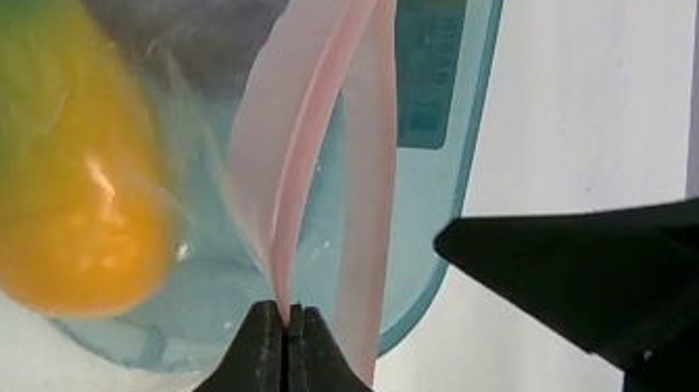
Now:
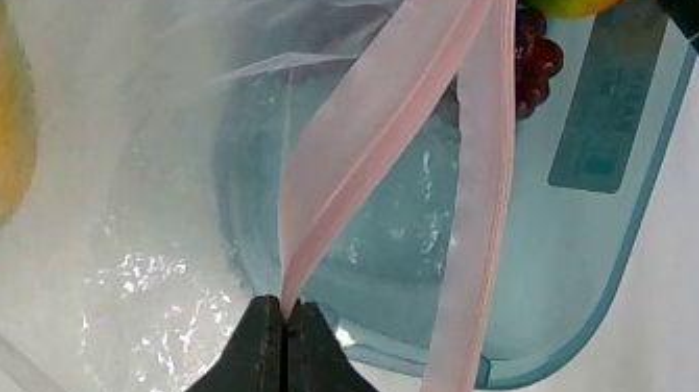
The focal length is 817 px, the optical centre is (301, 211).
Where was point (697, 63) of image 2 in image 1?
out of view
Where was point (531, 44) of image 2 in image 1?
hidden
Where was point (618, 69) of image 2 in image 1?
[430, 19]
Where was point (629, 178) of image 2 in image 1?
[452, 129]
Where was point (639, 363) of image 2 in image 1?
[492, 296]
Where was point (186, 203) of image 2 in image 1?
out of view
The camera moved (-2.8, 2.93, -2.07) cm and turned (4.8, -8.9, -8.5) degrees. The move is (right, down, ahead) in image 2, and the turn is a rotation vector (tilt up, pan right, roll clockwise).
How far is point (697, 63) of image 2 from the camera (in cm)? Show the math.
In image 1: out of view, so can't triangulate
Depth ~ 58.9 cm
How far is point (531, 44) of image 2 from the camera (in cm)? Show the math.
In image 1: hidden, so can't triangulate
Depth ~ 42.5 cm
